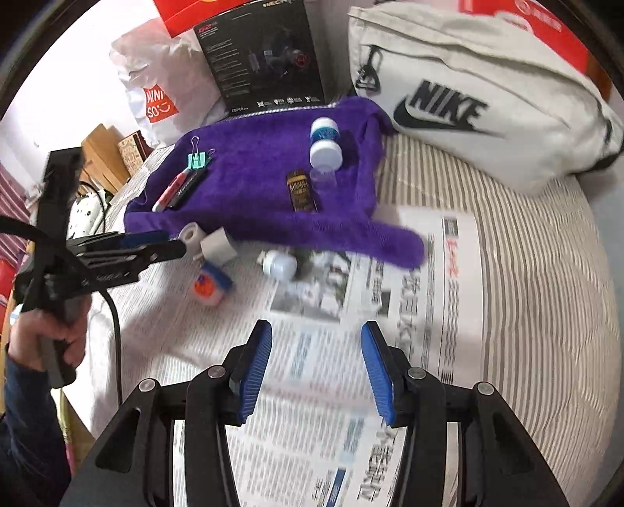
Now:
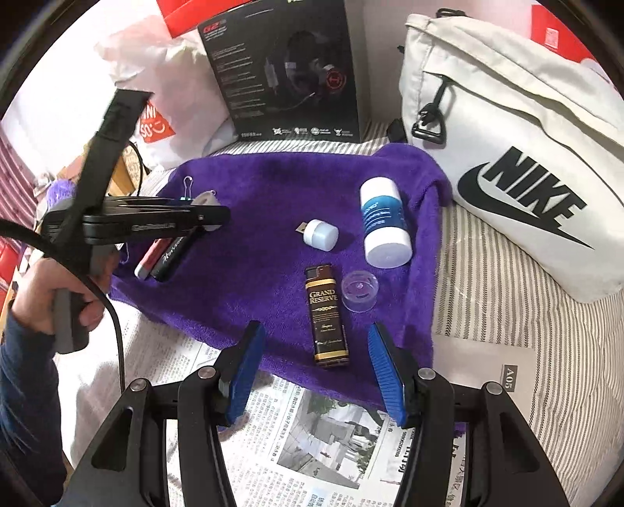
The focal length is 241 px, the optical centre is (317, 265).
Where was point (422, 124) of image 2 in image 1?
[362, 79]
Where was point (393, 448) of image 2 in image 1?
[363, 281]
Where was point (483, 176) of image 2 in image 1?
[408, 105]
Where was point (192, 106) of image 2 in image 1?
[192, 89]
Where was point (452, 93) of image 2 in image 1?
[380, 55]
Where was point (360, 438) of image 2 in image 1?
[335, 277]
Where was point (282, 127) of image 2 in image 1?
[264, 100]
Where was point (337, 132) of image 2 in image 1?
[307, 99]
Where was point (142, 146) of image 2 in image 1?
[147, 127]
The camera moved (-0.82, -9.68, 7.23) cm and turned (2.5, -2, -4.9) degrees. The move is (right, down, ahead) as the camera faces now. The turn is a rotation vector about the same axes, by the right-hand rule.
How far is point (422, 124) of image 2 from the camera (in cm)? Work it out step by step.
Match in image 1: (362, 79)
Lens distortion: too large to triangulate
Depth ≈ 17.8 cm
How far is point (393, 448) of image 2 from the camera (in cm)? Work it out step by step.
Match in image 1: (363, 281)
Lens distortion: too large to triangulate
Depth ≈ 12.1 cm
